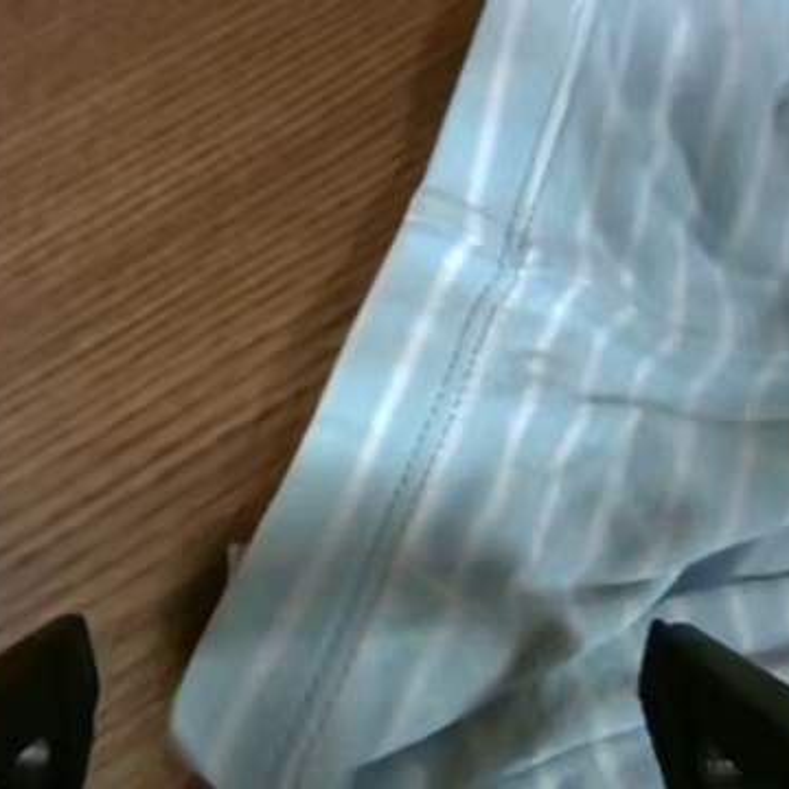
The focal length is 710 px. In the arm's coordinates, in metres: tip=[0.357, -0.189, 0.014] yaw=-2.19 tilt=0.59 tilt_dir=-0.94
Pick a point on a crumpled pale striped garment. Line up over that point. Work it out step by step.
Crumpled pale striped garment: pixel (722, 329)
Spot straight below the gripper: (352, 617)
Error right in the image: about 0.072 m
Error up in the image: about 0.054 m
Image right, in the arm's axes = (cos(yaw), sin(yaw)) = (cos(-2.19), sin(-2.19)) = (-0.580, -0.814)
Image up, in the arm's axes = (-sin(yaw), cos(yaw)) = (0.814, -0.580)
Move = error right * image right + error up * image up = 0.072 * (-0.580, -0.814) + 0.054 * (0.814, -0.580) = (0.002, -0.090) m
Goal = tip + move = (0.357, -0.189) + (0.002, -0.090) = (0.359, -0.279) m
Distance to move = sqrt(0.002^2 + (-0.090)^2) = 0.090 m
Already lined up (within 0.02 m)? 0.090 >= 0.02, so no
